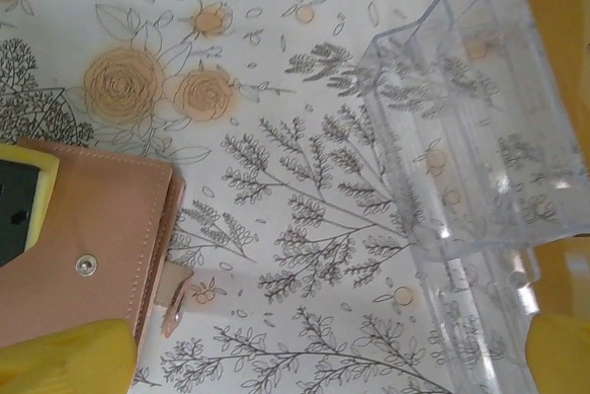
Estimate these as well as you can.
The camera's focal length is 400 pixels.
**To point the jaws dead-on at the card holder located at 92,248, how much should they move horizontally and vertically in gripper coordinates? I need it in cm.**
Left 10.5 cm and down 2.8 cm

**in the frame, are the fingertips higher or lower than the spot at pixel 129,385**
Higher

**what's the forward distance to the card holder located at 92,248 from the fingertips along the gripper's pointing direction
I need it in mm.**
78 mm

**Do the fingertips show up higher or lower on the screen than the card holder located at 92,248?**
Lower

